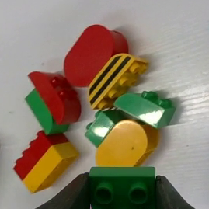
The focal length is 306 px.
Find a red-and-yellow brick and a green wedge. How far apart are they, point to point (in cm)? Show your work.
Red-and-yellow brick: pixel (46, 162), depth: about 32.4 cm
Green wedge: pixel (147, 109), depth: about 26.7 cm
Offset across the image: about 11.6 cm
Depth offset = 32.4 - 26.7 = 5.7 cm
Total distance = sqrt(offset across the image^2 + depth offset^2) = sqrt(11.6^2 + 5.7^2) = 12.9 cm
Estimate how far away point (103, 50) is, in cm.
27.7
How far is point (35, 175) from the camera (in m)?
0.334
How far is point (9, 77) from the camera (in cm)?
36.9
